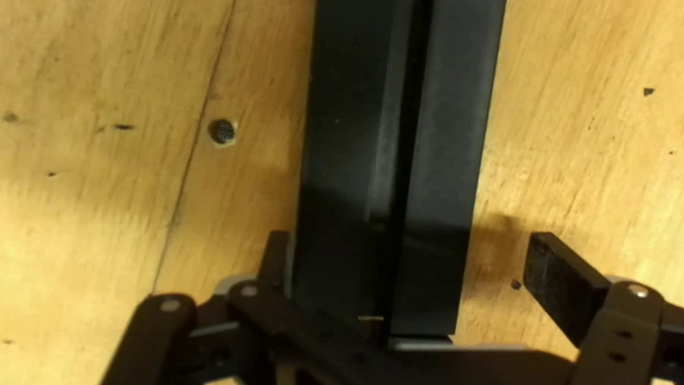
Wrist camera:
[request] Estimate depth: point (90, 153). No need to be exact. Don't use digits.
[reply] fifteen centimetres
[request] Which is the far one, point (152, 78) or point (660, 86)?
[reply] point (660, 86)
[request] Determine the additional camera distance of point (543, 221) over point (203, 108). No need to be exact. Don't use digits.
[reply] three centimetres
